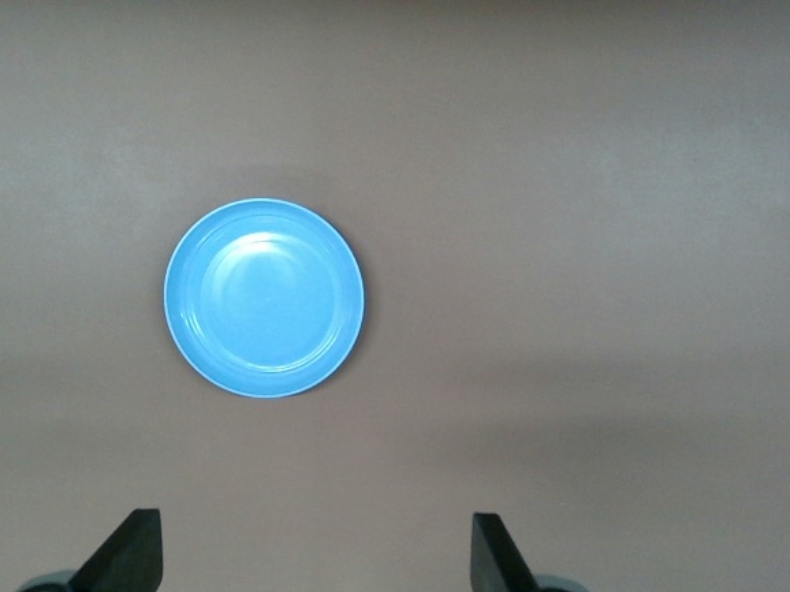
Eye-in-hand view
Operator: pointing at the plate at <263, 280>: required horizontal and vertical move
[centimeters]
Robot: left: 8.0 centimetres; up: 6.6 centimetres
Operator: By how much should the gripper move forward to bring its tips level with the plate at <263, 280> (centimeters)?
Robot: around 38.4 centimetres
